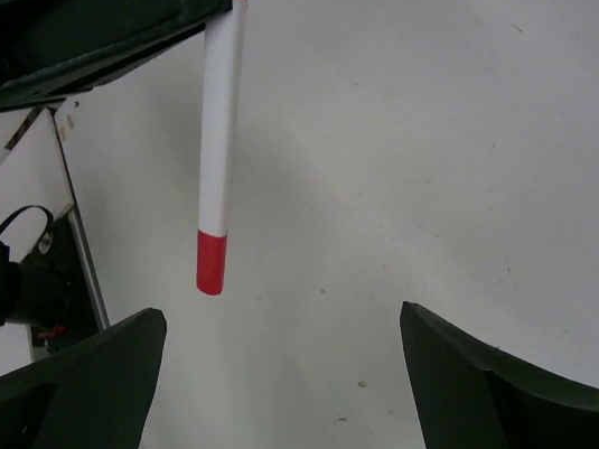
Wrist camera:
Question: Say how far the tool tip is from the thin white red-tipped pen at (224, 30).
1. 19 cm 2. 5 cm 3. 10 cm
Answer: 3

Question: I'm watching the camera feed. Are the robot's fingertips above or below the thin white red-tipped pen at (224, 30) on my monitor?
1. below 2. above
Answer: 1

